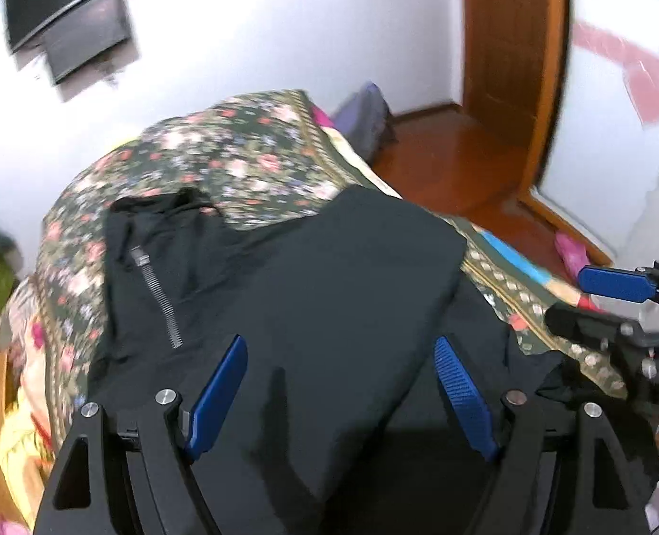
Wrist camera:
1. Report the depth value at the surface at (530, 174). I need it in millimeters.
It's about 953 mm away.
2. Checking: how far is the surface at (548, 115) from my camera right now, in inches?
It's 28 in away.
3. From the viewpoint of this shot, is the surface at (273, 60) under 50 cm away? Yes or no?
No.
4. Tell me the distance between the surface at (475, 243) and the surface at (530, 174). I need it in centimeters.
Somewhere around 100 cm.
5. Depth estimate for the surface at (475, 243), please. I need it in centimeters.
Its depth is about 30 cm.
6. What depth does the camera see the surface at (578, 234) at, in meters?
It's roughly 0.83 m from the lens.
